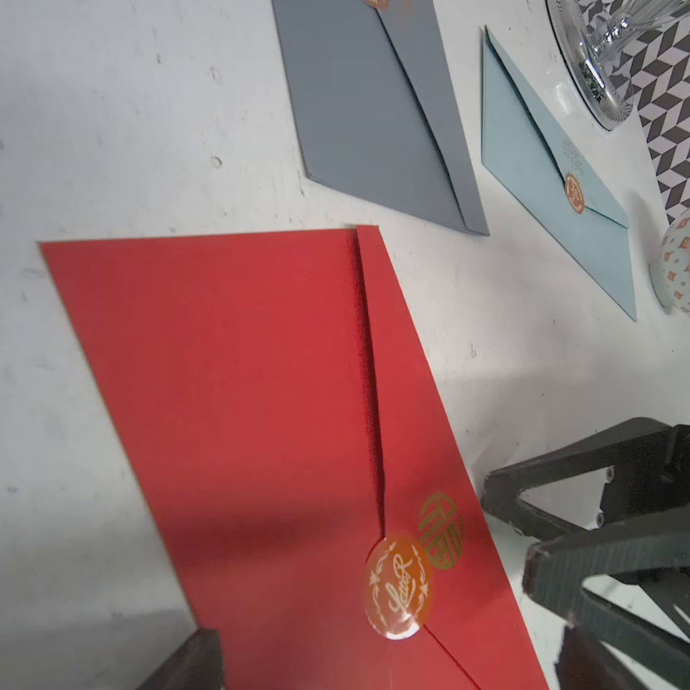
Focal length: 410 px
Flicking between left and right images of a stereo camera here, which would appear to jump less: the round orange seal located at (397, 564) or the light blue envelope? the light blue envelope
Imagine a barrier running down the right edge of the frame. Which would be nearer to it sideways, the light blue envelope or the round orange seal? the light blue envelope
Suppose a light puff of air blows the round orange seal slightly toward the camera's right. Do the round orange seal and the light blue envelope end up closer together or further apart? closer together
